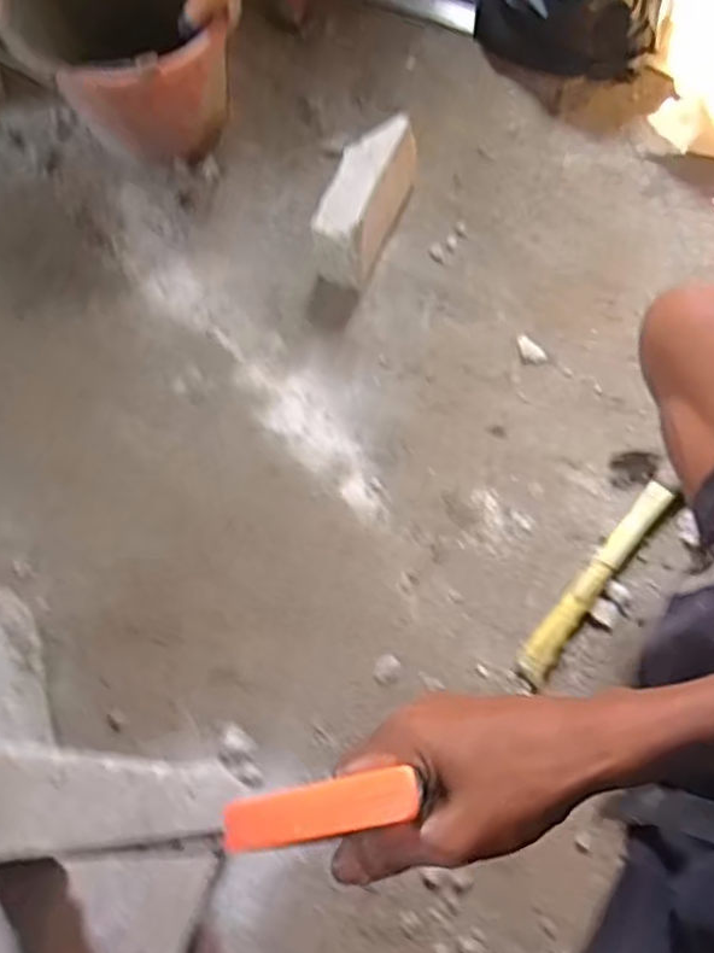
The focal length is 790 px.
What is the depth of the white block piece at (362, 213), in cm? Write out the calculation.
Edge pixels: (405, 114), (324, 280)
Actual span ≈ 20.8 cm
Span in the image = √((405 − 324)² + (280 − 114)²) = 185 px
Depth = focal length × actual span / span in the image = 790 × 20.8 / 185 = 88.8 cm
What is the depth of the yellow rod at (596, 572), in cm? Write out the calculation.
Edge pixels: (663, 483), (523, 679)
Actual span ≈ 22.9 cm
Span in the image = √((663 − 523)² + (679 − 483)²) = 241 px
Depth = focal length × actual span / span in the image = 790 × 22.9 / 241 = 75.1 cm
